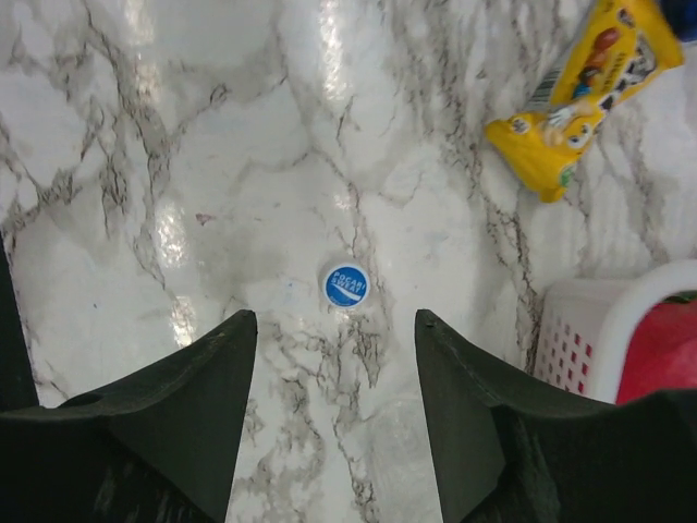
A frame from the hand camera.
[request] Where in the image do you see a blue cap, and how far from the camera (in millimetres)?
[reply] (346, 286), 254 millimetres
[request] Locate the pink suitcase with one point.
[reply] I don't see any pink suitcase in this image.
[request] Find the marble and give the pixel.
[reply] (219, 131)
